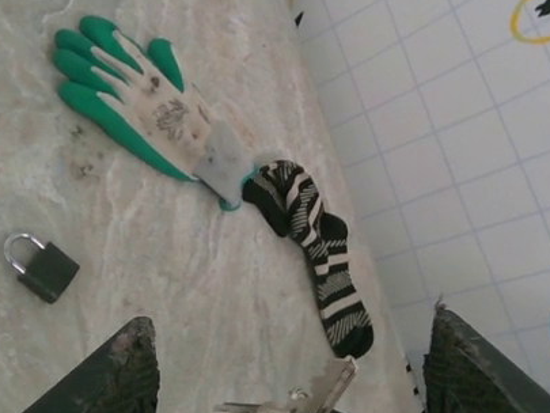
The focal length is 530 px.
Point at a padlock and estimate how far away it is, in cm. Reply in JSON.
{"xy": [42, 268], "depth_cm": 35.2}
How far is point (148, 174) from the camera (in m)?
0.47
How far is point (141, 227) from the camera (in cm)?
44.0
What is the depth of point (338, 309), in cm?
59.2
